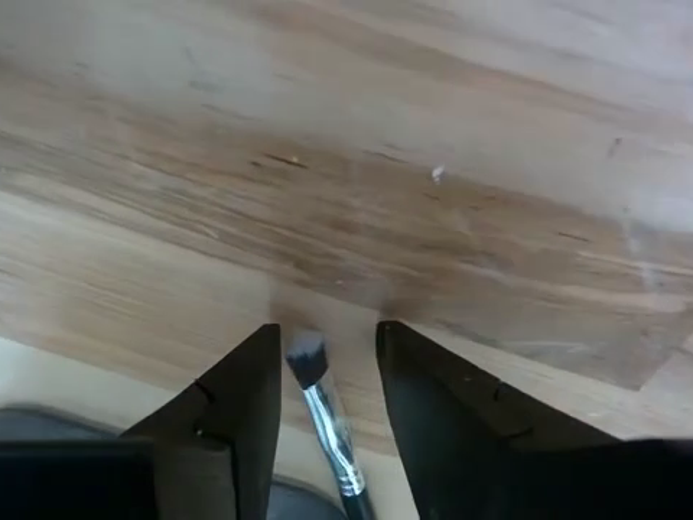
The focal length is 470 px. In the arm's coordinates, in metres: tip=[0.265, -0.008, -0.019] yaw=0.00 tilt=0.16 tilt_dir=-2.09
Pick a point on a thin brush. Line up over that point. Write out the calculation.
Thin brush: pixel (319, 405)
Going straight down, the gripper lands at: (339, 346)
Gap right in the picture ~ -0.004 m
Gap up in the picture ~ -0.016 m
Picture right, in the arm's axes = (cos(yaw), sin(yaw)) = (cos(0.00), sin(0.00)) = (1.000, 0.000)
Picture up, in the arm's axes = (-sin(yaw), cos(yaw)) = (0.000, 1.000)
Move = gap right * picture right + gap up * picture up = -0.004 * (1.000, 0.000) + (-0.016) * (0.000, 1.000) = (-0.004, -0.016) m
New position = tip + move = (0.265, -0.008) + (-0.004, -0.016) = (0.261, -0.024) m
Distance to move = sqrt((-0.004)**2 + (-0.016)**2) = 0.016 m
Lined up before moving (within 0.02 m)? 0.016 < 0.02, so yes
